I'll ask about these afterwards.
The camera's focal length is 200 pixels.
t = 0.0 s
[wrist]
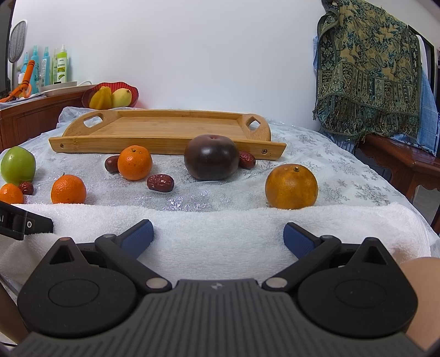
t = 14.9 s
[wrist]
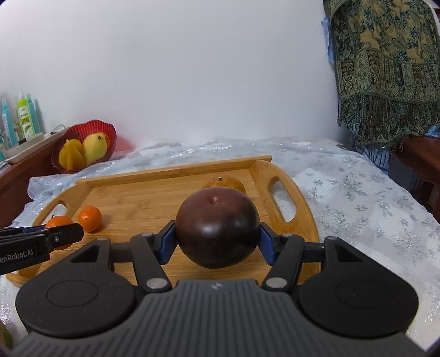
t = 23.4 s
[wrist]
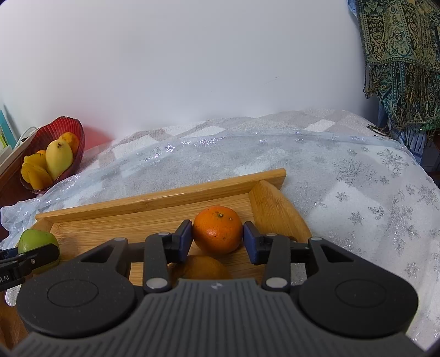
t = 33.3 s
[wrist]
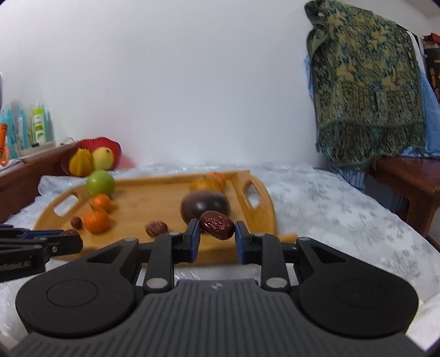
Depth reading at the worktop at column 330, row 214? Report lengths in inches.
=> 11 inches.
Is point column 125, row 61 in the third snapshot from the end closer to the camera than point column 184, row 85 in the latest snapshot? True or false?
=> True.
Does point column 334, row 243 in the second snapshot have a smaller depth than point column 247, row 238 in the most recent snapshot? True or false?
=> True.
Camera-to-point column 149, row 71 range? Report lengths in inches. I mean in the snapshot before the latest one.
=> 16 inches.
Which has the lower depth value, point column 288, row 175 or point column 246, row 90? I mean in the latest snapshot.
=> Point column 288, row 175.
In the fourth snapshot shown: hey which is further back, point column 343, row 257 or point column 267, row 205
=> Point column 267, row 205.
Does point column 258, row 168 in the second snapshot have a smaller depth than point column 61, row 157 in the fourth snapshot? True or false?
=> True.
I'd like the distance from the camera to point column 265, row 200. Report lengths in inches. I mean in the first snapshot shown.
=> 8 inches.
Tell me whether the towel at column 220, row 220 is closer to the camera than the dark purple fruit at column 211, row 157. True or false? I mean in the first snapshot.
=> True.
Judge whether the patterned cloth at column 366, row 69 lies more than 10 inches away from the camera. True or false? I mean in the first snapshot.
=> True.
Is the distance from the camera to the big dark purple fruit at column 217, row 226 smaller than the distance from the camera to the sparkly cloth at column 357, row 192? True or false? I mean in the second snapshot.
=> True.
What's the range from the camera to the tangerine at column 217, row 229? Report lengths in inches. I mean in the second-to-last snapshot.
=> 5 inches.
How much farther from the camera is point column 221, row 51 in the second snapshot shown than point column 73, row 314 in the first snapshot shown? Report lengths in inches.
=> 19 inches.
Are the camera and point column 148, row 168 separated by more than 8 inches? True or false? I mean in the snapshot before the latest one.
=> True.
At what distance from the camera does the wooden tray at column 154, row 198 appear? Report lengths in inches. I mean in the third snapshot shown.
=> 9 inches.
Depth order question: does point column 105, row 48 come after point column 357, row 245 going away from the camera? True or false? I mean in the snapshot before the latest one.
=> True.
